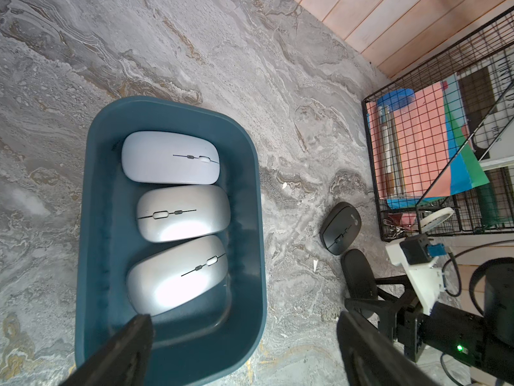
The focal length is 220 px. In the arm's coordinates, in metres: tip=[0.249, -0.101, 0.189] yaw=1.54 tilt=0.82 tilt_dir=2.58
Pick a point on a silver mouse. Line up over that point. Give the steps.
Silver mouse: pixel (165, 280)
Going straight down, the gripper lands at: (175, 278)
Offset right in the picture ≈ -0.009 m
Offset up in the picture ≈ -0.001 m
Picture right, in the arm's axes = (cos(yaw), sin(yaw)) = (cos(1.54), sin(1.54)) = (0.031, 1.000)
Picture up, in the arm's axes = (-sin(yaw), cos(yaw)) = (-1.000, 0.031)
Move = offset right · picture right + offset up · picture up = -0.009 · (0.031, 1.000) + (-0.001) · (-1.000, 0.031) = (0.001, -0.009) m
New position = tip + move = (0.249, -0.101) + (0.001, -0.009) = (0.250, -0.110) m
Length of the move = √(0.001² + (-0.009)²) = 0.009 m
Lined up before moving (within 0.02 m)? 0.009 < 0.02, so yes
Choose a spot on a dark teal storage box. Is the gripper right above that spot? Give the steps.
Dark teal storage box: pixel (208, 333)
Going straight down, the gripper lands at: (175, 278)
Offset right in the picture ≈ 0.047 m
Offset up in the picture ≈ -0.063 m
Picture right, in the arm's axes = (cos(yaw), sin(yaw)) = (cos(1.54), sin(1.54)) = (0.031, 1.000)
Picture up, in the arm's axes = (-sin(yaw), cos(yaw)) = (-1.000, 0.031)
Move = offset right · picture right + offset up · picture up = 0.047 · (0.031, 1.000) + (-0.063) · (-1.000, 0.031) = (0.064, 0.045) m
New position = tip + move = (0.249, -0.101) + (0.064, 0.045) = (0.313, -0.056) m
Length of the move = √(0.064² + 0.045²) = 0.078 m
Lined up (within 0.02 m)? 0.078 ≥ 0.02, so no
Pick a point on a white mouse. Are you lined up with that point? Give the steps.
White mouse: pixel (163, 157)
Going straight down, the gripper lands at: (175, 278)
Offset right in the picture ≈ -0.021 m
Offset up in the picture ≈ 0.122 m
Picture right, in the arm's axes = (cos(yaw), sin(yaw)) = (cos(1.54), sin(1.54)) = (0.031, 1.000)
Picture up, in the arm's axes = (-sin(yaw), cos(yaw)) = (-1.000, 0.031)
Move = offset right · picture right + offset up · picture up = -0.021 · (0.031, 1.000) + 0.122 · (-1.000, 0.031) = (-0.123, -0.017) m
New position = tip + move = (0.249, -0.101) + (-0.123, -0.017) = (0.126, -0.118) m
Length of the move = √((-0.123)² + (-0.017)²) = 0.124 m
Lined up (within 0.02 m)? 0.124 ≥ 0.02, so no
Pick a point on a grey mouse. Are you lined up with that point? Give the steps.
Grey mouse: pixel (339, 231)
Going straight down, the gripper lands at: (175, 278)
Offset right in the picture ≈ 0.260 m
Offset up in the picture ≈ 0.053 m
Picture right, in the arm's axes = (cos(yaw), sin(yaw)) = (cos(1.54), sin(1.54)) = (0.031, 1.000)
Picture up, in the arm's axes = (-sin(yaw), cos(yaw)) = (-1.000, 0.031)
Move = offset right · picture right + offset up · picture up = 0.260 · (0.031, 1.000) + 0.053 · (-1.000, 0.031) = (-0.045, 0.262) m
New position = tip + move = (0.249, -0.101) + (-0.045, 0.262) = (0.204, 0.161) m
Length of the move = √((-0.045)² + 0.262²) = 0.266 m
Lined up (within 0.02 m)? 0.266 ≥ 0.02, so no
